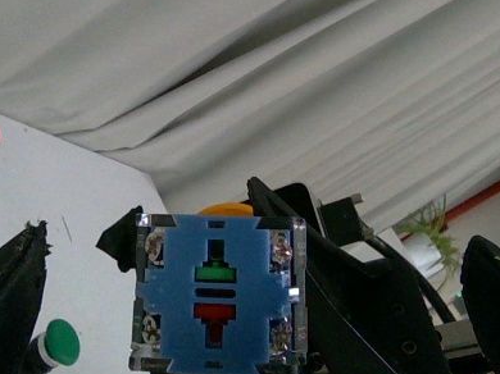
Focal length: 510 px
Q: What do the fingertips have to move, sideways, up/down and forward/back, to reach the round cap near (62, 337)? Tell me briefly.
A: Move the gripper 5 in left, 12 in down and 8 in forward.
